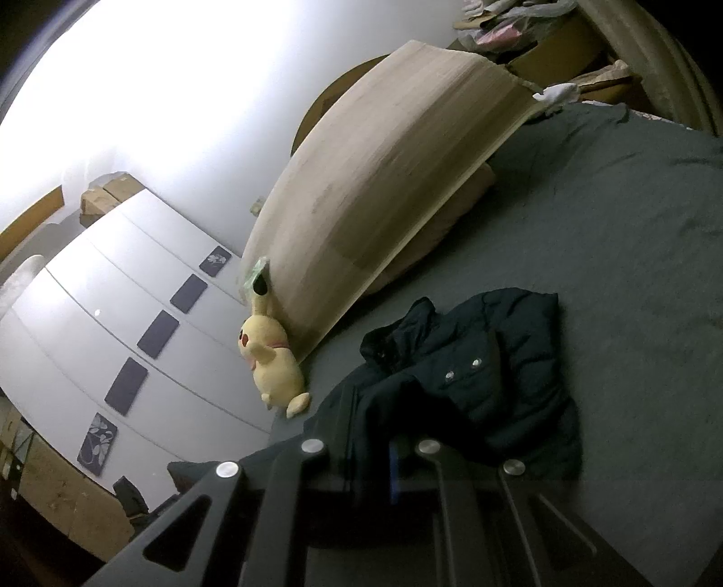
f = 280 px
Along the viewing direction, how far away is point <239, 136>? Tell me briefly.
Its depth is about 1.49 meters.

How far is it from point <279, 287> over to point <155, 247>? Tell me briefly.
I get 1.52 meters.

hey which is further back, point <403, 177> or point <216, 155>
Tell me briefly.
Looks like point <216, 155>.

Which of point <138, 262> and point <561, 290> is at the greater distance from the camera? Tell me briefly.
It would be point <138, 262>.

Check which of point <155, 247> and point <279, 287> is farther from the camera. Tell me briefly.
Point <155, 247> sits farther back.

